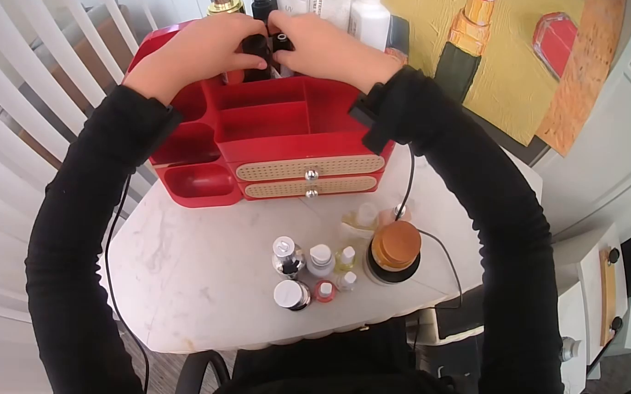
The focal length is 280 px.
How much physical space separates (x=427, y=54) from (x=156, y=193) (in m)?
0.78

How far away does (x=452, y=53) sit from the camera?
65.2 cm

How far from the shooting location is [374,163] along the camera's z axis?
14.63 inches

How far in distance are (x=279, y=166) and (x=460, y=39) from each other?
2.193ft

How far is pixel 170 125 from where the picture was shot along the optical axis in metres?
0.25

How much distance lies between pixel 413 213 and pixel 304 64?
12.52 inches

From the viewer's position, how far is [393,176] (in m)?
0.46

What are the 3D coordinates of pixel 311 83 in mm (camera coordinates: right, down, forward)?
(-2, -146, 342)

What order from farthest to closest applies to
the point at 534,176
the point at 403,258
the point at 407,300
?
the point at 534,176, the point at 407,300, the point at 403,258

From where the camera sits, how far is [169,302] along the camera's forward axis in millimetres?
392

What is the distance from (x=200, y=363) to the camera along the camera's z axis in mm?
440

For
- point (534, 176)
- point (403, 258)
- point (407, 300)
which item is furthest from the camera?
point (534, 176)

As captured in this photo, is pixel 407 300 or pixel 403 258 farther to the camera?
pixel 407 300

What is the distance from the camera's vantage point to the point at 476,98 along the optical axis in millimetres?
691

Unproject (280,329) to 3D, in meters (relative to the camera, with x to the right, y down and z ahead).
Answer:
(-0.049, 0.200, 0.389)

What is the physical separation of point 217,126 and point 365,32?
0.21 meters

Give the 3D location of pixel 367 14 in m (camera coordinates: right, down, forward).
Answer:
(0.067, -0.210, 0.273)

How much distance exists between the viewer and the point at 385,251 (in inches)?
13.23

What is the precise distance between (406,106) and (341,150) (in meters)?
0.14

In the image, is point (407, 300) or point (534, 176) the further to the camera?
point (534, 176)

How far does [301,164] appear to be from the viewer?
362 millimetres

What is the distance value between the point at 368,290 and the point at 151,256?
0.37m
